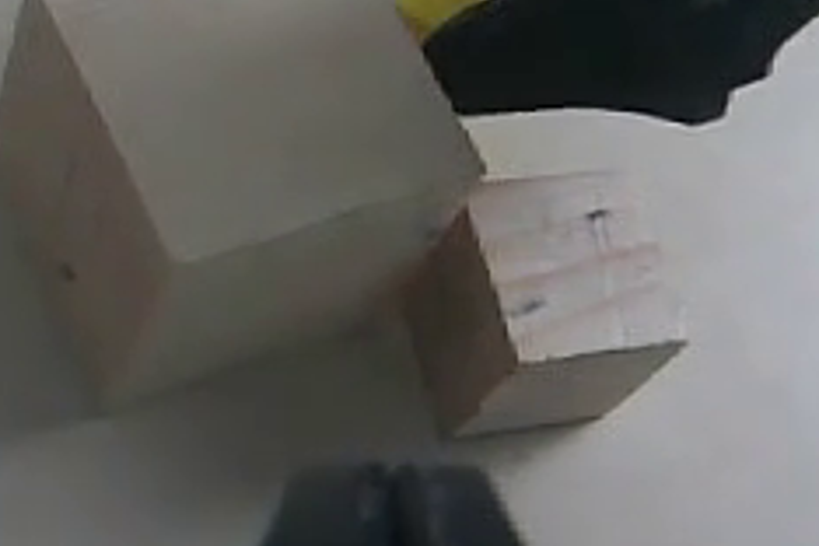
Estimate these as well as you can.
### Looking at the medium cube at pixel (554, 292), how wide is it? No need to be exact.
7 cm

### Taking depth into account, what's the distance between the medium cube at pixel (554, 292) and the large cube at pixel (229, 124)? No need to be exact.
10 cm

